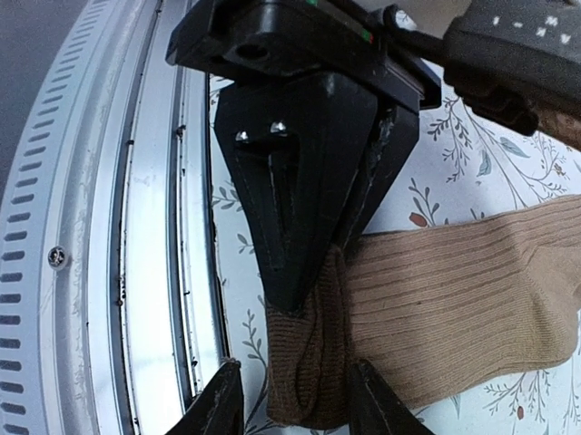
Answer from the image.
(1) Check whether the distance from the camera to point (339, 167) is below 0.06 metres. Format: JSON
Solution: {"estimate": false}
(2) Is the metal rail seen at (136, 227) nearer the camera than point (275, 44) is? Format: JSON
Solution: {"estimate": false}
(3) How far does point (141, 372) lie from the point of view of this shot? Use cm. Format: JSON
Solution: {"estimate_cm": 10.7}
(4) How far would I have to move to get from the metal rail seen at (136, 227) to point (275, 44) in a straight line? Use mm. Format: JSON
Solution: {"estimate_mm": 107}
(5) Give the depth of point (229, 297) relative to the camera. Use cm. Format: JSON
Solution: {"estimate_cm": 12.5}
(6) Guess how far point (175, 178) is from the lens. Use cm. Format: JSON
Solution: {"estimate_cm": 14.6}
